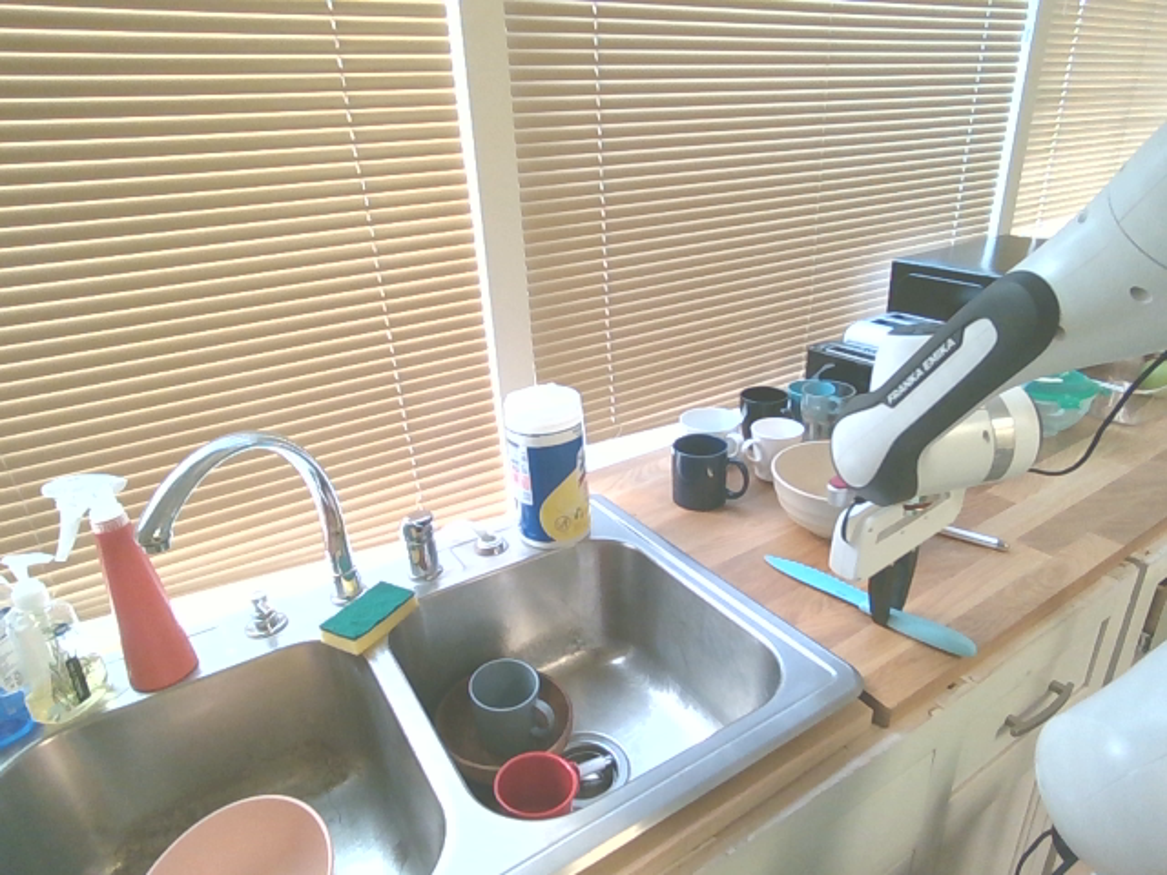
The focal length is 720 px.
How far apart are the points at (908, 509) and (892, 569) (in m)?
0.083
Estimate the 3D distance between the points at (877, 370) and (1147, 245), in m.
0.303
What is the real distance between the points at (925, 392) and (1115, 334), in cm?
12.6
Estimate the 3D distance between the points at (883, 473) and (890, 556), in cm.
21.1
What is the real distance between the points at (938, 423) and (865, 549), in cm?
22.8
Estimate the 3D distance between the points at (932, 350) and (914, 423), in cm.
5.9
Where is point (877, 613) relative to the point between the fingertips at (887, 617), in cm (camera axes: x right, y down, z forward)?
-1.6, -0.8, -1.4
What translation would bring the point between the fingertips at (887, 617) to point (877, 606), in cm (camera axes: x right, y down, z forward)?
-1.9, -1.7, -2.0
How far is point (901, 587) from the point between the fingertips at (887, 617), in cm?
4.3
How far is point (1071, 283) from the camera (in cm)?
45.5
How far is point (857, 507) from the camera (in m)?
0.728
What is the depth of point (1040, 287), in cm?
46.6
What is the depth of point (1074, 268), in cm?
45.3
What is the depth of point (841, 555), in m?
0.743
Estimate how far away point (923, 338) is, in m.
0.676
